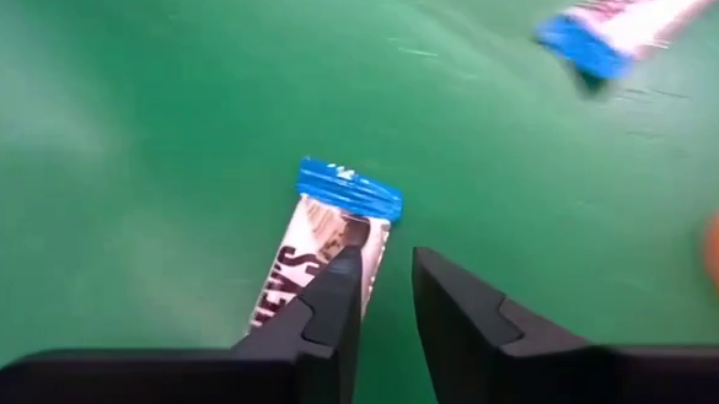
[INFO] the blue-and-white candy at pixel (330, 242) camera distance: 12.0 cm
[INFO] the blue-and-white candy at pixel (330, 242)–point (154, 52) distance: 10.4 cm
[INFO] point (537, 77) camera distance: 14.9 cm
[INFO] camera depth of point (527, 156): 13.6 cm
